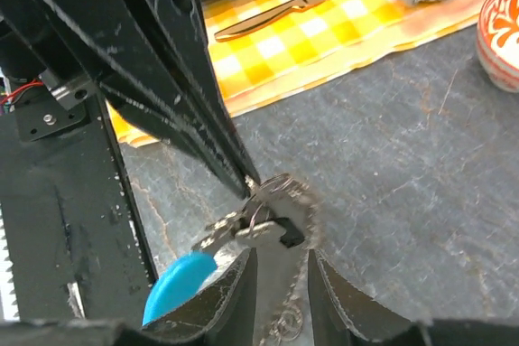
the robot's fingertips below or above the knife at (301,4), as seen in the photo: Below.
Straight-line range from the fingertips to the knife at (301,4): 355 millimetres.
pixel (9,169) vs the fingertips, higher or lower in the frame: Higher.
